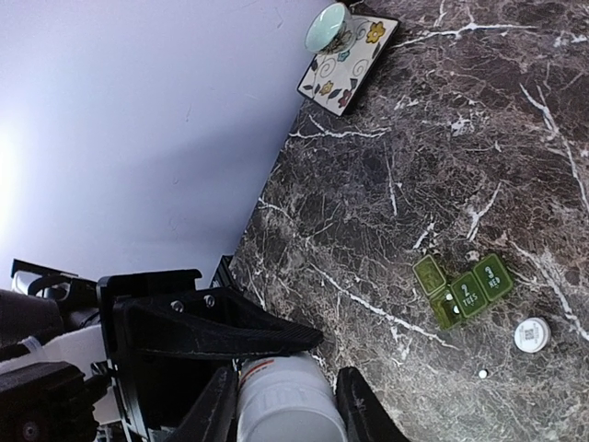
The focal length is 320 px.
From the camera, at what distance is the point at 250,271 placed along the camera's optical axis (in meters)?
0.671

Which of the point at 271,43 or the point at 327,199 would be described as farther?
the point at 271,43

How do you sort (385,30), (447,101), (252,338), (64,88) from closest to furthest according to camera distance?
(252,338) < (447,101) < (385,30) < (64,88)

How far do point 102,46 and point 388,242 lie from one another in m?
0.636

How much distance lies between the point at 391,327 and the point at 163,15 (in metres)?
0.686

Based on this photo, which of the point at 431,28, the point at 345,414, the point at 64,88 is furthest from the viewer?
the point at 64,88

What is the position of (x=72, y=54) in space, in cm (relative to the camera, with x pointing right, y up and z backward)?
(-43.0, 33.6, -47.3)

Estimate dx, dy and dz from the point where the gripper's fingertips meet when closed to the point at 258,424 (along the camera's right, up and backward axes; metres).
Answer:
(-0.007, 0.001, 0.025)

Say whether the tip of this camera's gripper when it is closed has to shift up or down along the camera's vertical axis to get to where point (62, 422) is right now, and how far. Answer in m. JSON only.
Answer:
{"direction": "down", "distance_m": 0.021}

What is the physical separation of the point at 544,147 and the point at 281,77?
56.3cm

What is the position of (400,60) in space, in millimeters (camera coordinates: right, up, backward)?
(184, 258, -438)

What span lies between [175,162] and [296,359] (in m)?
0.632

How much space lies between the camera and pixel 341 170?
502mm

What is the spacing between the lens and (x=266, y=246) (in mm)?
641

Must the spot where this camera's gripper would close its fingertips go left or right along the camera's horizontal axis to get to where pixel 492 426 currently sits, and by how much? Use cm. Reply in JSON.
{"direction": "right", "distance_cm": 19.9}

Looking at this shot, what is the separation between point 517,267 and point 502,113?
0.564ft

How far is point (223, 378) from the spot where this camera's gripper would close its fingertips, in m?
0.023

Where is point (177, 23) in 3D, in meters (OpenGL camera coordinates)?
(-0.224, 0.407, -0.536)

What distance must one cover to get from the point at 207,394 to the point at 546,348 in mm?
292

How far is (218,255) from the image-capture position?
0.791 meters

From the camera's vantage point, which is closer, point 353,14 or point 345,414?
point 345,414

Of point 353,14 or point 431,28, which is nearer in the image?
point 431,28

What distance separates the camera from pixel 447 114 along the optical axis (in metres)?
0.352

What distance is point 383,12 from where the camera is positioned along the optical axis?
495mm

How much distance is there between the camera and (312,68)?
2.070 feet

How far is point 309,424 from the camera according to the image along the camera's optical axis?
0.069 metres

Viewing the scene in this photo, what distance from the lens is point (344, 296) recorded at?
1.422 feet
